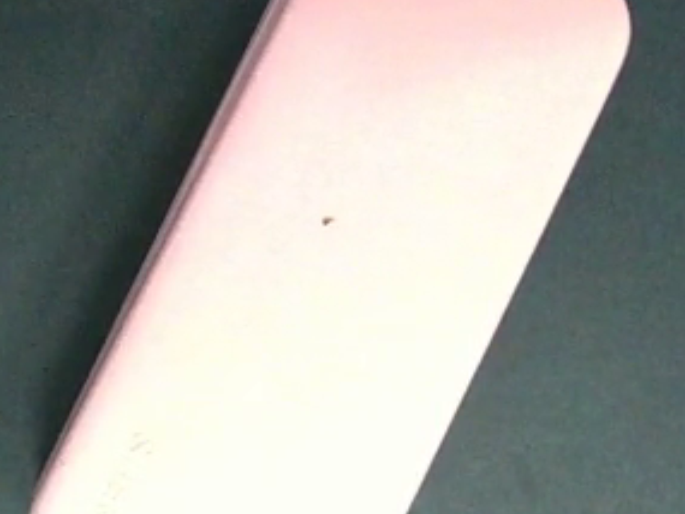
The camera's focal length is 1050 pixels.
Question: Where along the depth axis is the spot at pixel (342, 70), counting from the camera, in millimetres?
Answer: The spot at pixel (342, 70) sits about 209 millimetres away.

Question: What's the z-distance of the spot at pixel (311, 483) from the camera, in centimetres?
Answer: Roughly 22 centimetres.

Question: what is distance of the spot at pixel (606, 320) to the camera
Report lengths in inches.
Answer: Looks like 10 inches.

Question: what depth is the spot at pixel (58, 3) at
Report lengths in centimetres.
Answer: Close to 23 centimetres.

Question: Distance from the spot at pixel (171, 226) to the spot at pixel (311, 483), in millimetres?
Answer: ~58 millimetres

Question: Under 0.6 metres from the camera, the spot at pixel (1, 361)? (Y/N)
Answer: Y

